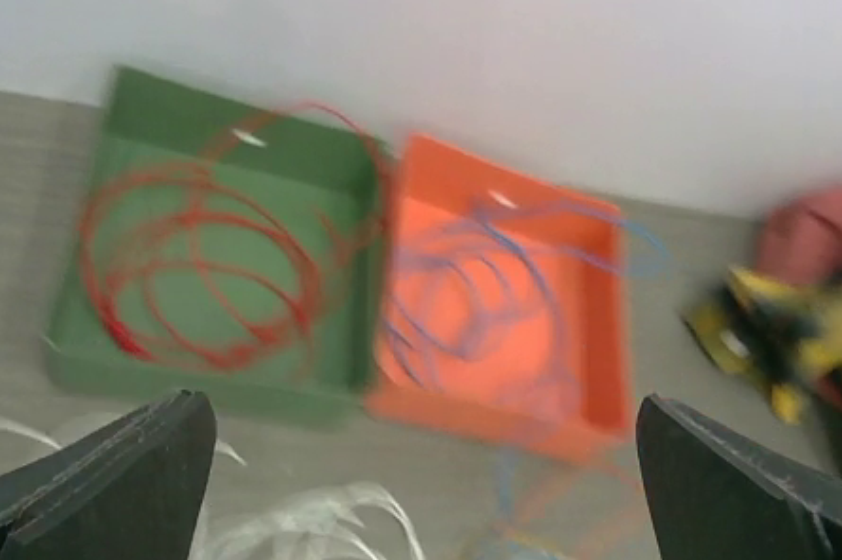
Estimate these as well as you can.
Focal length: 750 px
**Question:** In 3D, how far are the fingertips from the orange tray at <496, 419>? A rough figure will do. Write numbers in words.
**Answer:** Thirty-four centimetres.

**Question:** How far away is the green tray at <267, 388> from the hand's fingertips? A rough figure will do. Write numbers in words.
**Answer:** Twenty-eight centimetres.

